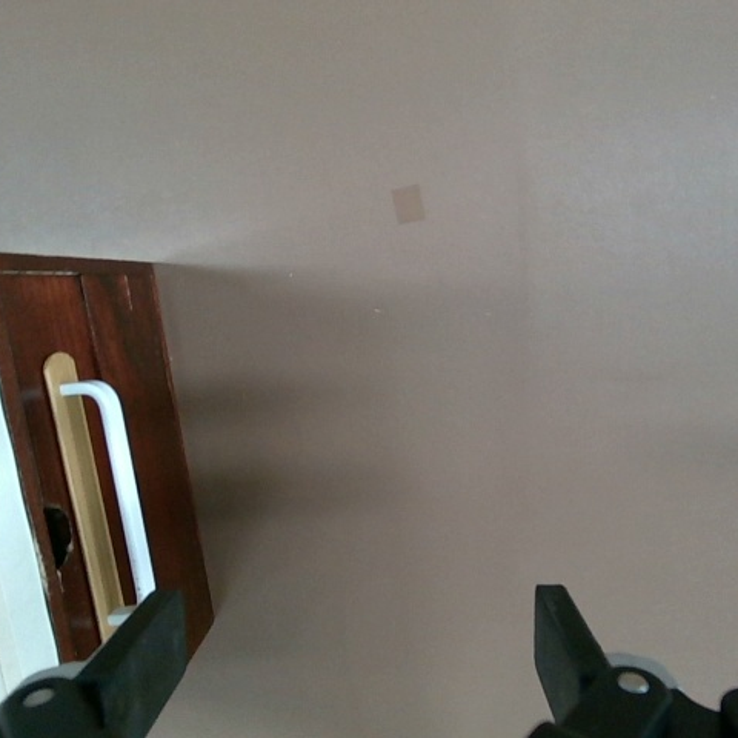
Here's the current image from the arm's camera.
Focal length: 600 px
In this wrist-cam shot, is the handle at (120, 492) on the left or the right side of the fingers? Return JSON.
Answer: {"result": "left"}
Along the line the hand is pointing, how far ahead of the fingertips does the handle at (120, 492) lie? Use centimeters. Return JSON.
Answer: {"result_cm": 22.4}
